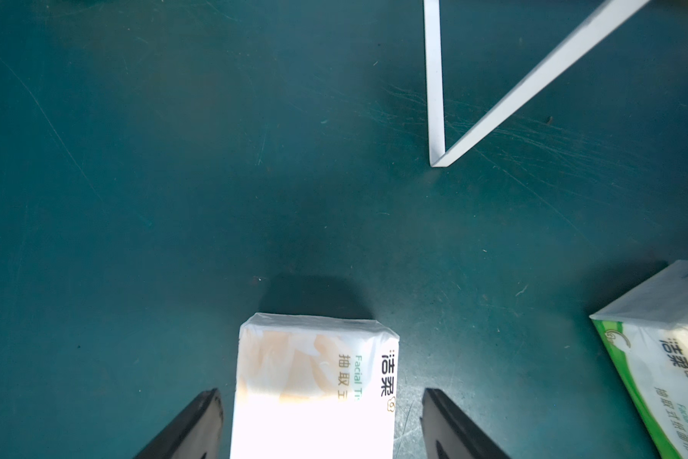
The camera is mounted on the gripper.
What's the spacing between the jaw tips and the thin white stick at [579, 48]?
[A] 14 cm
[B] 25 cm
[A] 14 cm
